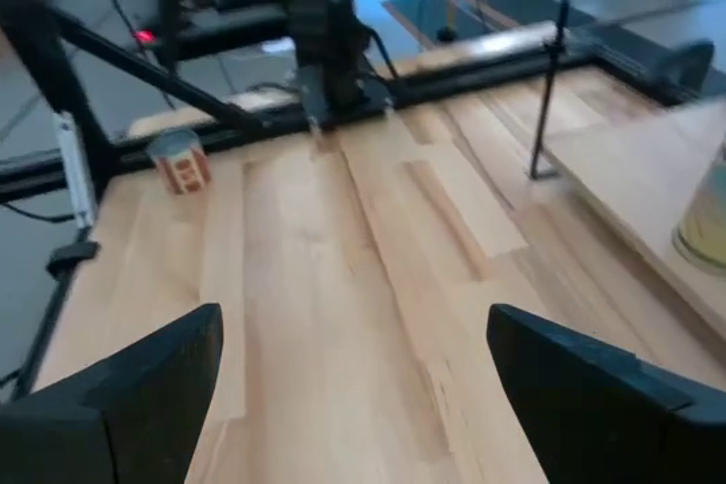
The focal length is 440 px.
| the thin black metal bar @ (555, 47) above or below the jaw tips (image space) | above |
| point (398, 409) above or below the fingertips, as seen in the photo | below |
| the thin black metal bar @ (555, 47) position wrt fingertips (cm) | 20.0 right, then 8.5 up, then 33.0 forward |
